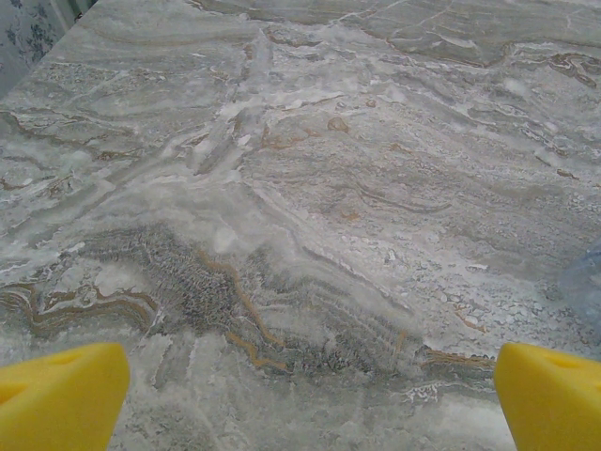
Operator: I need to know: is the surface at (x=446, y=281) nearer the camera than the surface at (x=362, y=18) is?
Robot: Yes.
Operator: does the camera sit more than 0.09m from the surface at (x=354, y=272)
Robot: Yes.
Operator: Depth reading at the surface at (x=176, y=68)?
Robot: Its depth is about 0.280m.
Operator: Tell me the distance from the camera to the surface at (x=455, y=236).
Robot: The camera is 0.186m from the surface at (x=455, y=236).
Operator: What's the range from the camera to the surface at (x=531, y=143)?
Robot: The surface at (x=531, y=143) sits about 0.229m away.
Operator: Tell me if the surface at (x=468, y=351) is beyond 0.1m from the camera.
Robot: Yes.
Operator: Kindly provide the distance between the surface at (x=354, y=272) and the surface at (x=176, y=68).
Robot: Around 0.216m.
